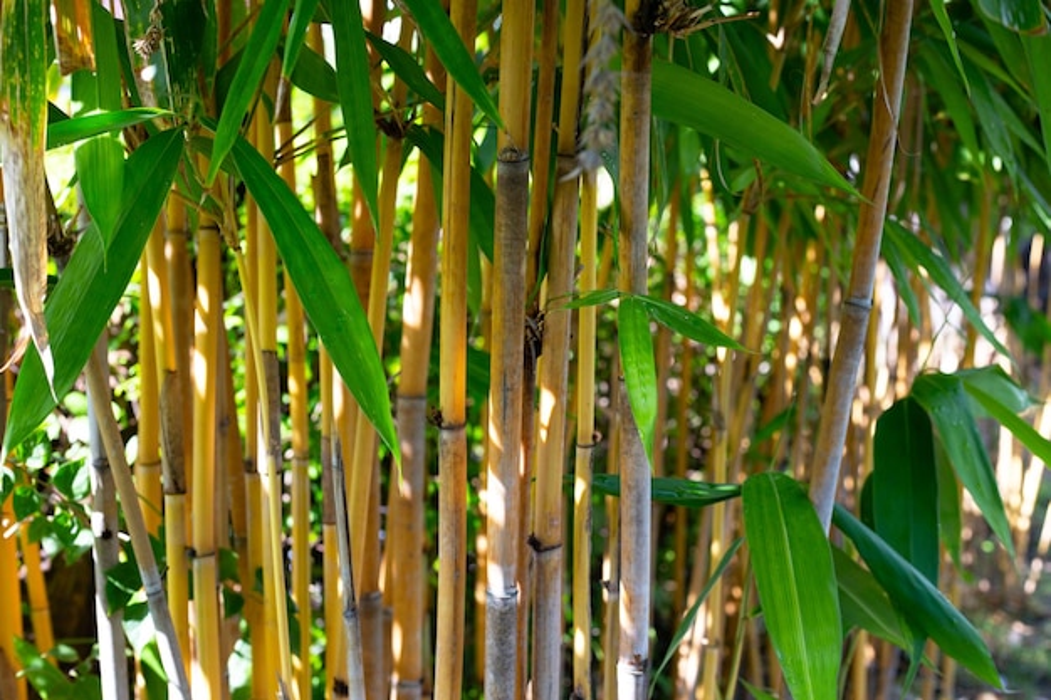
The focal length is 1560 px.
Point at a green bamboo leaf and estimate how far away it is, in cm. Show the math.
Position in the image: (321, 289)
Edges: (240, 138), (398, 460)
Span in the image = sqrt((398 - 240)**2 + (460 - 138)**2) = 359 px
Actual span ~ 23.0 cm
Distance = focal length * actual span / span in the image = 1560 * 23.0 / 359 = 99.9 cm
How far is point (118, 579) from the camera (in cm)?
127.6
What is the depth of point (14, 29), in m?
0.943
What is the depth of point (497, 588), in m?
1.100
